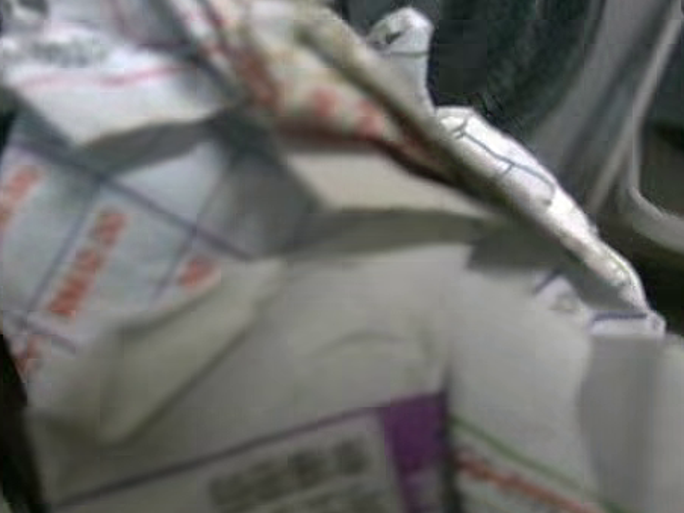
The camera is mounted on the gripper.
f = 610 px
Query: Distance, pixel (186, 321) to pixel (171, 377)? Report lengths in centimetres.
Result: 0.5 centimetres
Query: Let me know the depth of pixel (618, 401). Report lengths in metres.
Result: 0.057 metres
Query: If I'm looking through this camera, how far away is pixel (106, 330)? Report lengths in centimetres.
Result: 5.4 centimetres
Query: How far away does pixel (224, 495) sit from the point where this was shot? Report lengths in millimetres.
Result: 52 millimetres
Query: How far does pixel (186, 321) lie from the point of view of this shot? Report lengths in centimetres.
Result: 5.4 centimetres
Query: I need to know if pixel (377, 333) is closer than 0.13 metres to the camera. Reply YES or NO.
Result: YES
